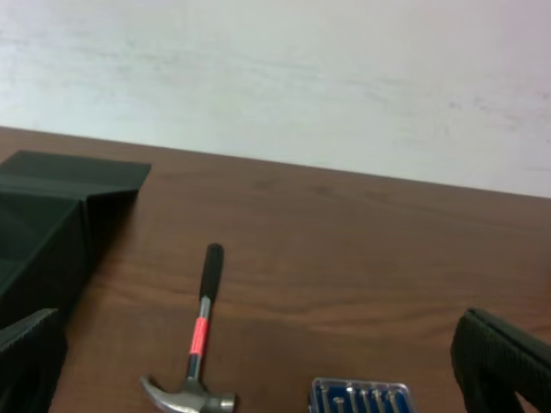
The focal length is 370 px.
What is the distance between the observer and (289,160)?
61.7 cm

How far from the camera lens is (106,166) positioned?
1.687 feet

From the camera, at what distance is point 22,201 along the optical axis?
293 mm

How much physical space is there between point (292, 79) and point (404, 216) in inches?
9.99

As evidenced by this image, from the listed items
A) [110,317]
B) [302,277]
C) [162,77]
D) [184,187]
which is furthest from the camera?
[162,77]

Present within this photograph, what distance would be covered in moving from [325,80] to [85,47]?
0.361 meters

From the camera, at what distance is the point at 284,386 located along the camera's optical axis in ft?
0.896

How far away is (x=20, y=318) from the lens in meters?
0.219

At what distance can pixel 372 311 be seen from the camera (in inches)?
14.04

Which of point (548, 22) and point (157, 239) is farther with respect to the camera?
point (548, 22)

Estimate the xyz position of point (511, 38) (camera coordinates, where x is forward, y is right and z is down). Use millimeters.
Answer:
(536, 320, -230)

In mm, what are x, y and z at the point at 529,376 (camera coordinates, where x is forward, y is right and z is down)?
(74, 47, 32)

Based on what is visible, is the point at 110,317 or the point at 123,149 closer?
the point at 110,317

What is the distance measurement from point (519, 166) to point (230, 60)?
48.8 centimetres

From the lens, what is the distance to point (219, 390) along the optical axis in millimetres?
260

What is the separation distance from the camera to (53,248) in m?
0.256

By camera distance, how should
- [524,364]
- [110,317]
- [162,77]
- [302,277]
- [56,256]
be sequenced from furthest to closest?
1. [162,77]
2. [302,277]
3. [110,317]
4. [56,256]
5. [524,364]

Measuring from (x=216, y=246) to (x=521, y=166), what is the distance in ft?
1.716

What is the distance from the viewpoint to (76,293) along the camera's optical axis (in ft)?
0.994

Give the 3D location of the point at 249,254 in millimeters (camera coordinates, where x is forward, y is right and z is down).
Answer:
(401, -29, 51)

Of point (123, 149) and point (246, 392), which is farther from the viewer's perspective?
point (123, 149)

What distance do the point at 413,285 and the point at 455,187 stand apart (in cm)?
31.2

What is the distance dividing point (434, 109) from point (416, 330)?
0.367 metres
